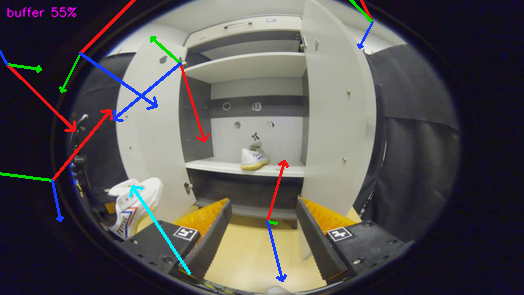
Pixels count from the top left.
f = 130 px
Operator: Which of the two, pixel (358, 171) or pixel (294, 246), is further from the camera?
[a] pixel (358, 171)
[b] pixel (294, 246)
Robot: [b]
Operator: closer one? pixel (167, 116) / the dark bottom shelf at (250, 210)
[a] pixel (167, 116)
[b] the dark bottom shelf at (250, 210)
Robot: [a]
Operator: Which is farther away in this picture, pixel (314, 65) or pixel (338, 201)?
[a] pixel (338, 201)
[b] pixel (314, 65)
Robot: [b]
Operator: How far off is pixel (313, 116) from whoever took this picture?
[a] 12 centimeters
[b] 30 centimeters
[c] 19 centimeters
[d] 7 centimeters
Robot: [b]
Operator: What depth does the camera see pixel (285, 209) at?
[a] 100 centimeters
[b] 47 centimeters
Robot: [b]
